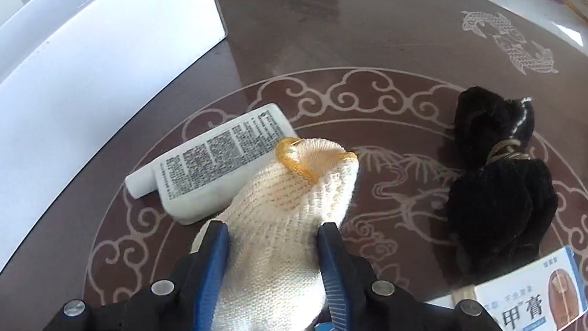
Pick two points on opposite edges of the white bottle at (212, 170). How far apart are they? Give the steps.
Real span ~ 8.3 cm
Opposite edges: (161, 198), (292, 128)
Span in the image = sqrt((292 - 161)**2 + (198 - 128)**2) = 149 px
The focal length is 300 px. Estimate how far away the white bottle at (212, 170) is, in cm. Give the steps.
Distance from the camera = focal length * real span / span in the image = 300 * 8.3 / 149 = 16.7 cm
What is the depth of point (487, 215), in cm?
10.5
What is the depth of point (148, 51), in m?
0.213
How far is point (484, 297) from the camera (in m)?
0.091
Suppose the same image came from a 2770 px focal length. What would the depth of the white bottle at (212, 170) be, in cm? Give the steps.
Distance from the camera = focal length * real span / span in the image = 2770 * 8.3 / 149 = 154.3 cm
